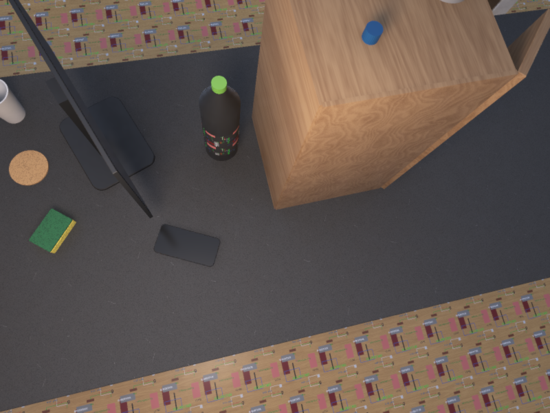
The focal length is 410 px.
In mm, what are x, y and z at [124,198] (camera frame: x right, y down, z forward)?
(-377, -20, 1030)

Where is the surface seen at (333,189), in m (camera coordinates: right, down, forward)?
(0.143, -0.041, 0.999)

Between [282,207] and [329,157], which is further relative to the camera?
[282,207]

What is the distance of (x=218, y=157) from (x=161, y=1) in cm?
129.8

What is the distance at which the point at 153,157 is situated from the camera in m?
1.054

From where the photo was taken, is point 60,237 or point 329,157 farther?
point 60,237

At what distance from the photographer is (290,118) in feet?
2.293

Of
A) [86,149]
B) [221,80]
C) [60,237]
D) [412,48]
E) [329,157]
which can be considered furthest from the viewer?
[86,149]

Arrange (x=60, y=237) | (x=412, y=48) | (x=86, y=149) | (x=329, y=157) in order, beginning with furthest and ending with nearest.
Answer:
(x=86, y=149)
(x=60, y=237)
(x=329, y=157)
(x=412, y=48)

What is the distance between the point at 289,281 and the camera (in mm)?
1023

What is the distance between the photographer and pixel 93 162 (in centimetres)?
103.4

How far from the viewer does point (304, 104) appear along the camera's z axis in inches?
23.52

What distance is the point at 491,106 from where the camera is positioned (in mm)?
1216

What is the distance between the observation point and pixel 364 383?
5.332ft

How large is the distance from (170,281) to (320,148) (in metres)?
0.530

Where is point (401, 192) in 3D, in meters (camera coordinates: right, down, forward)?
(0.343, -0.038, 1.116)

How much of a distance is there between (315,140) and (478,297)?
4.819ft

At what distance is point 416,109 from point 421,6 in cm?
14.4

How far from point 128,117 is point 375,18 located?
0.725 metres

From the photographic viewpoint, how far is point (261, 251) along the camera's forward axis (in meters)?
1.034

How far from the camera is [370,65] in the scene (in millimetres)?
555

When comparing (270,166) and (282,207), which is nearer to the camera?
(270,166)

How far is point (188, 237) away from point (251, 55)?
552 mm
